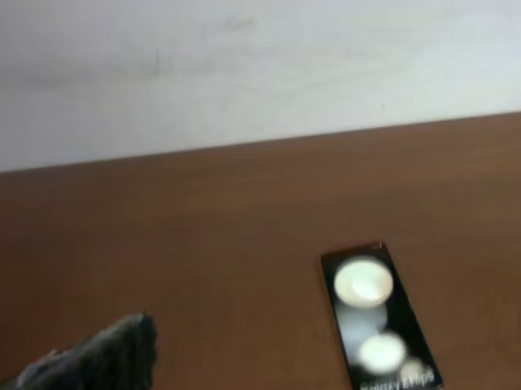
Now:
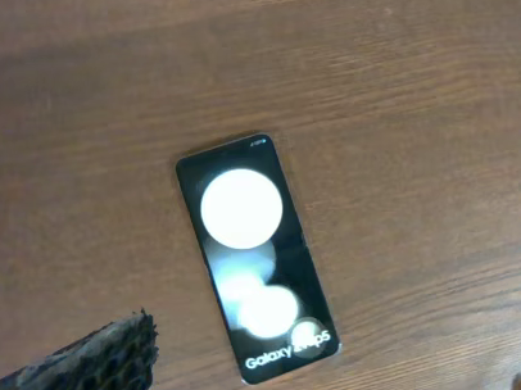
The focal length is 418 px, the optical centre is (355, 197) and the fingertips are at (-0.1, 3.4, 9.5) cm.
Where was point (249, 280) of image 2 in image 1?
[367, 329]
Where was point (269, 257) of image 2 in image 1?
[382, 315]
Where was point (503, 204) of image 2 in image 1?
out of view
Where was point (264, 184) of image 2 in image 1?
[381, 268]
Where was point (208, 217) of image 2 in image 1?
[339, 286]
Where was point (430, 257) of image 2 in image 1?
[516, 327]
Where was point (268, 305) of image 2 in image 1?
[380, 346]
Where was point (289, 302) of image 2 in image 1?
[398, 345]
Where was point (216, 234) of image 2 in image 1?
[343, 297]
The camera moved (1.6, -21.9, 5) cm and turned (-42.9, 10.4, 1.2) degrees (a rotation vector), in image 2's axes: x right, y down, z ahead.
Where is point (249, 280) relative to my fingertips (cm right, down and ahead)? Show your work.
Same point in image 1: (367, 329)
Lens distortion: small
Corrected for the turn = (367, 329) rotated by (42.9, -10.4, -1.2) degrees = (285, -2)
Disparity in y = -2 - 280 = -282 px
Pixels from centre = -2 - 197 = -199 px
Depth = (focal length * move down - pixels from centre * move ahead) / disparity = (418 * (-21.9) - (-199) * 5) / (-282) = (-9154.2 - (-995)) / (-282) = -8159.2 / (-282) = 28.9 cm
Right of the camera = (x - centre x) * depth / focal length = (249 - 355) * 28.9 / 418 = -7.3 cm
Down from the camera = (y - centre y) * depth / focal length = (280 - 197) * 28.9 / 418 = 5.7 cm
From the fingertips = (right, down, depth) - fingertips = (-7.3, 5.7, 28.9) - (-0.1, 3.4, 9.5) = (-7.2, 2.3, 19.4) cm
Between the fingers? no
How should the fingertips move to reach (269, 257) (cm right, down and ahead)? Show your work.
Same point in image 1: (382, 315)
Lens distortion: small
Corrected for the turn = (382, 315) rotated by (42.9, -10.4, -1.2) degrees = (300, -18)
Disparity in y = -18 - 257 = -275 px
Pixels from centre = -18 - 197 = -215 px
Depth = (focal length * move down - pixels from centre * move ahead) / disparity = (418 * (-21.9) - (-215) * 5) / (-275) = (-9154.2 - (-1075)) / (-275) = -8079.2 / (-275) = 29.4 cm
Right of the camera = (x - centre x) * depth / focal length = (269 - 355) * 29.4 / 418 = -6.0 cm
Down from the camera = (y - centre y) * depth / focal length = (257 - 197) * 29.4 / 418 = 4.2 cm
From the fingertips = (right, down, depth) - fingertips = (-6.0, 4.2, 29.4) - (-0.1, 3.4, 9.5) = (-5.9, 0.8, 19.9) cm
Between the fingers? no
